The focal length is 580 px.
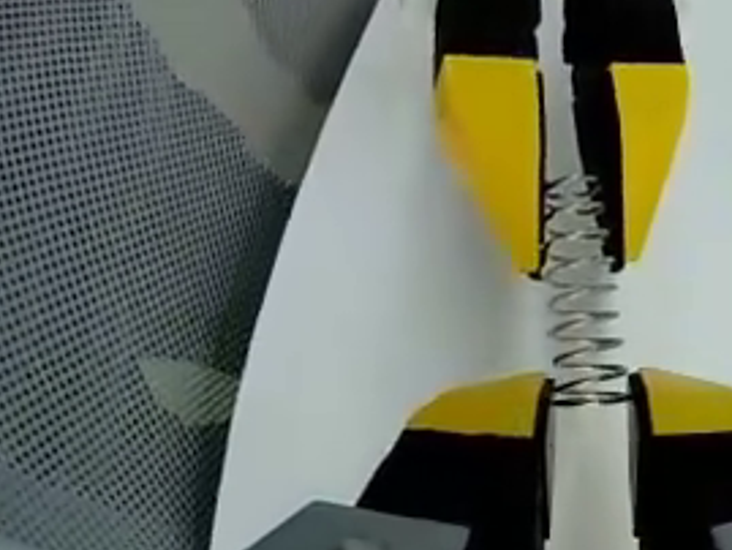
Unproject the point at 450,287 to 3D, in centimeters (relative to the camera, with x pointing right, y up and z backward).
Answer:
(3.2, -0.5, -21.8)

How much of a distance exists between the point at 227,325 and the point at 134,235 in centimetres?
5.6

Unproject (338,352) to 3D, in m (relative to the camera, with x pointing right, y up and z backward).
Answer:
(-0.011, -0.029, -0.218)

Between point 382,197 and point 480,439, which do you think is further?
point 382,197

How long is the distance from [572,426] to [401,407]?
2.34 inches

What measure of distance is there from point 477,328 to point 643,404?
0.117 m

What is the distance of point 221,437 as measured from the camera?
237 mm

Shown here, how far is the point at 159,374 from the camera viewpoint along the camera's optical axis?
0.225 metres

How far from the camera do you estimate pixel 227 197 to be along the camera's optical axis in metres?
0.261

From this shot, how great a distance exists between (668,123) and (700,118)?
136mm

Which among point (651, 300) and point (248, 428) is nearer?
point (651, 300)

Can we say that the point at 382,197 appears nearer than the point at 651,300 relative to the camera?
No

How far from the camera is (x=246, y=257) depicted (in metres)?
0.266

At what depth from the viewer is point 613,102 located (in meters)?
0.117

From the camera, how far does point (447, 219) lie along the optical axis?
23.1 cm

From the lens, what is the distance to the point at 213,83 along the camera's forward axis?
0.254 meters

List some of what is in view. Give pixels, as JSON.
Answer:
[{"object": "spring", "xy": [583, 295]}, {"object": "grey mesh chair", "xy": [36, 191]}]

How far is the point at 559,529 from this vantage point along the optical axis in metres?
0.172
